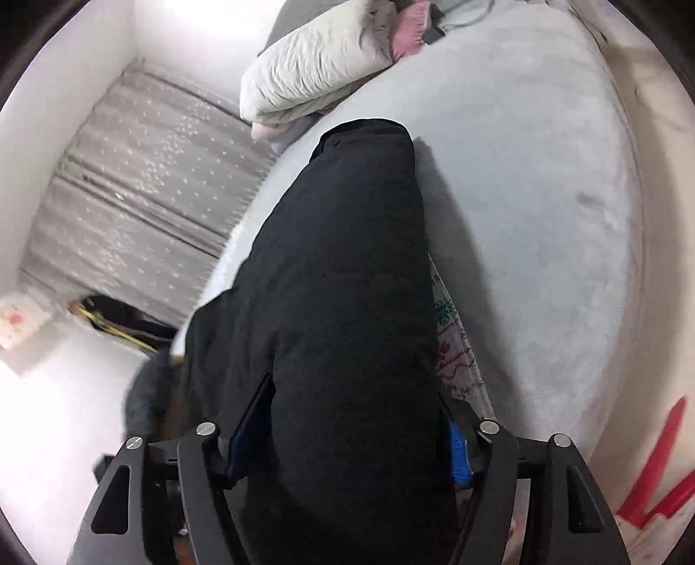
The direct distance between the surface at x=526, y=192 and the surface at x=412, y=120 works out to 27.7 centimetres.
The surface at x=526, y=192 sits 14.6 centimetres from the camera.
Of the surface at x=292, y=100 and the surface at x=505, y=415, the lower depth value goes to the surface at x=505, y=415.
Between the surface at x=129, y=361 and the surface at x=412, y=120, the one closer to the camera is the surface at x=412, y=120.
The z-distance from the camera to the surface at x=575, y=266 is 10.6 centimetres.
